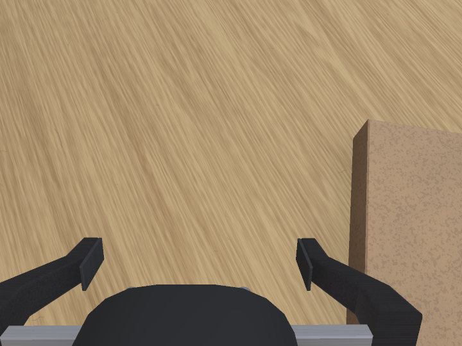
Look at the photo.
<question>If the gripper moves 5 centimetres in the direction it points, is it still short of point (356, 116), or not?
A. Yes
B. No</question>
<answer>A. Yes</answer>
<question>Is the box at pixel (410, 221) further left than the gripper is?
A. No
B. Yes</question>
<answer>A. No</answer>
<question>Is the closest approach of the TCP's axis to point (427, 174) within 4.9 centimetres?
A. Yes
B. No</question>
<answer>B. No</answer>
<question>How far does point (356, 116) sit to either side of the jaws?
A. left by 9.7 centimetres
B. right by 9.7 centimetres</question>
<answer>B. right by 9.7 centimetres</answer>
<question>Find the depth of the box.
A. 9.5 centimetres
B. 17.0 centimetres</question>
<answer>B. 17.0 centimetres</answer>
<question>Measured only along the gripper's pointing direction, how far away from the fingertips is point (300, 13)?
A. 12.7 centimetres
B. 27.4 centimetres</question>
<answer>A. 12.7 centimetres</answer>
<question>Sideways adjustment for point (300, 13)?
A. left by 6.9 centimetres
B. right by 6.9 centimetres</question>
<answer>B. right by 6.9 centimetres</answer>
